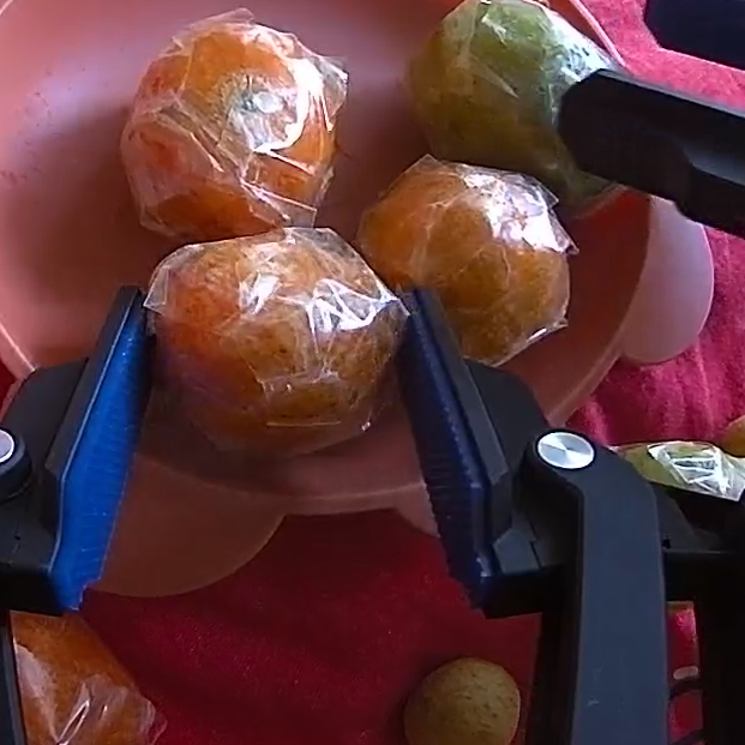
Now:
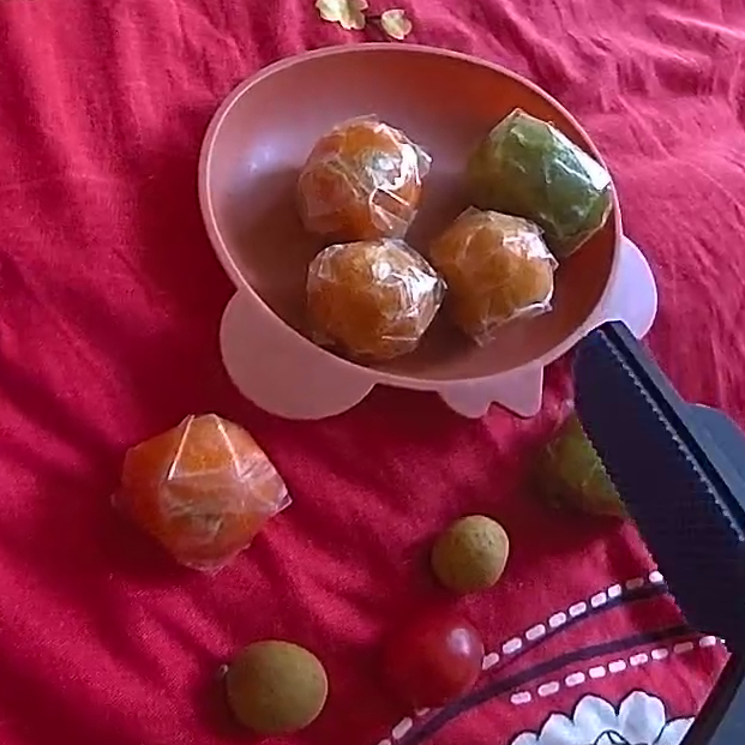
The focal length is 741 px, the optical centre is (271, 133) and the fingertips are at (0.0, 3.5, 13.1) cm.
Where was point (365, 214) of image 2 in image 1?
[235, 200]
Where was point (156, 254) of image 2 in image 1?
out of view
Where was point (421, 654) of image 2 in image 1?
out of view
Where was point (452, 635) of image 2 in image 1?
out of view
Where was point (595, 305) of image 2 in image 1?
[626, 309]
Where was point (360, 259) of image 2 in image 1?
[221, 272]
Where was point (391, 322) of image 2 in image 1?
[276, 395]
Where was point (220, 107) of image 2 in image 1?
out of view
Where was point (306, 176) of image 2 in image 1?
[131, 136]
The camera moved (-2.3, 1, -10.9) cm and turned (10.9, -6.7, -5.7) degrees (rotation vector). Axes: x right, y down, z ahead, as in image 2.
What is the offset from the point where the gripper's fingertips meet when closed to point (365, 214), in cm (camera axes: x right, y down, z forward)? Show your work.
Same point in image 1: (235, 200)
Lens distortion: small
Corrected for the turn = (235, 200) rotated by (-10.9, 6.7, 5.7) degrees = (308, 347)
Shift in y = 347 − 214 = 133 px
Pixels from centre = 347 − 133 = 214 px
Depth = (focal length × move down − pixels from centre × move ahead) / shift = (741 × 1 − 214 × (-10.9)) / 133 = (741 − (-2332.6)) / 133 = 3073.6 / 133 = 23.1 cm
Right of the camera = (x − centre x) × depth / focal length = (365 − 271) × 23.1 / 741 = 2.9 cm
Down from the camera = (y − centre y) × depth / focal length = (214 − 133) × 23.1 / 741 = 2.5 cm
From the fingertips = (right, down, depth) − fingertips = (2.9, 2.5, 23.1) − (0.0, 3.5, 13.1) = (2.9, -1.0, 10.0) cm
Is that point where the fingertips would close? no
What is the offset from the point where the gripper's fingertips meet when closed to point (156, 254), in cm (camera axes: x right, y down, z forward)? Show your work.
Same point in image 1: out of view, so can't triangulate
Estimated depth ≈ 22.6 cm
Right of the camera = (x − centre x) × depth / focal length = (156 − 271) × 22.6 / 741 = -3.5 cm
Down from the camera = (y − centre y) × depth / focal length = (254 − 133) × 22.6 / 741 = 3.7 cm
From the fingertips = (right, down, depth) − fingertips = (-3.5, 3.7, 22.6) − (0.0, 3.5, 13.1) = (-3.5, 0.2, 9.5) cm
Is that point where the fingertips would close? no
